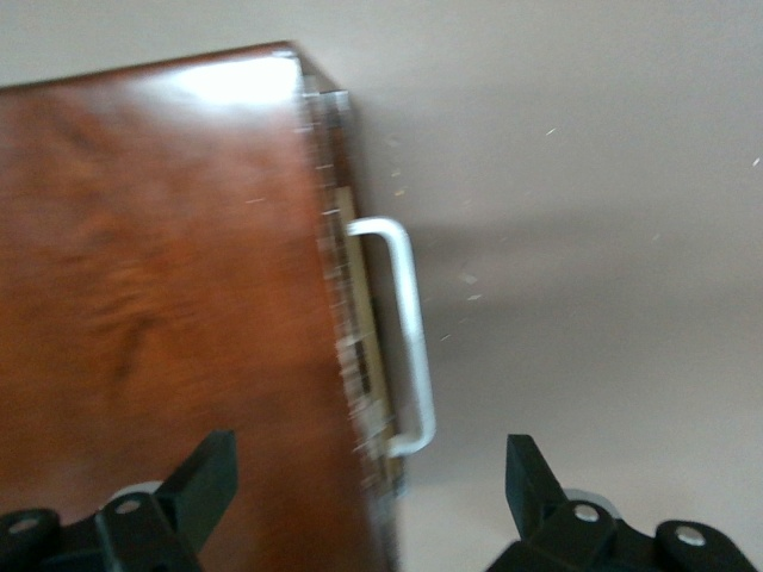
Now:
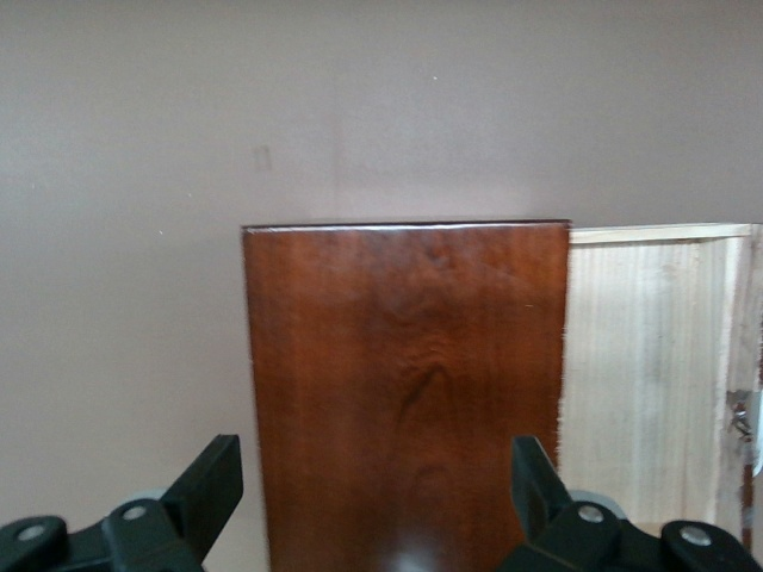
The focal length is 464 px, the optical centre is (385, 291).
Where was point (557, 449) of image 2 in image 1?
[350, 416]
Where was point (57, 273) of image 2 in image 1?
out of view
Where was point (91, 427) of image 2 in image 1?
out of view
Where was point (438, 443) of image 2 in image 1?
[182, 430]
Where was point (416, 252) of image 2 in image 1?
[43, 134]
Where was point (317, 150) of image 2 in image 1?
[29, 24]
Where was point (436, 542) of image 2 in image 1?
[224, 556]
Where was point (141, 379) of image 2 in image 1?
out of view
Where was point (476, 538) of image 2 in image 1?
[274, 543]
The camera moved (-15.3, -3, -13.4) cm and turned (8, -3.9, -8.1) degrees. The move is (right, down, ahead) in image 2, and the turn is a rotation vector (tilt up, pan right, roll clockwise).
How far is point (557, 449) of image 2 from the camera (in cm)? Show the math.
Match in image 1: (350, 416)
Lens distortion: small
With the camera's turn undone = (350, 416) rotated by (-8, 3.9, 8.1) degrees = (358, 483)
Shift in x = 358 - 557 = -199 px
Pixels from centre = 358 - 385 = -27 px
Depth = (focal length * move right - pixels from centre * move ahead) / shift = (464 * (-15.3) - (-27) * (-13.4)) / (-199) = (-7099.2 - 361.8) / (-199) = -7461 / (-199) = 37.5 cm
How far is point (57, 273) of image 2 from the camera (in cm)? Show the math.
Match in image 1: out of view, so can't triangulate
Depth ≈ 62.3 cm
